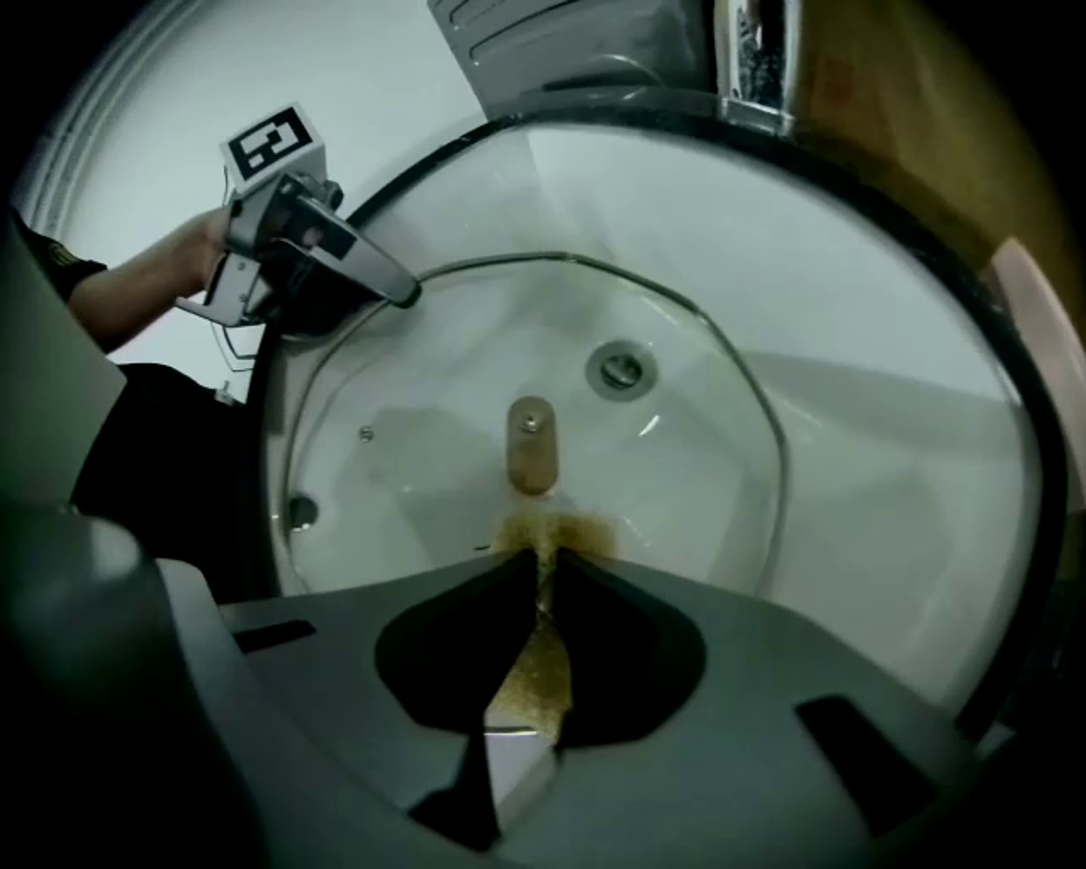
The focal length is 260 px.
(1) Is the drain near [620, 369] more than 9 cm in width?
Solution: no
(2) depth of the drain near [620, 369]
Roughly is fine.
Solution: 21 cm
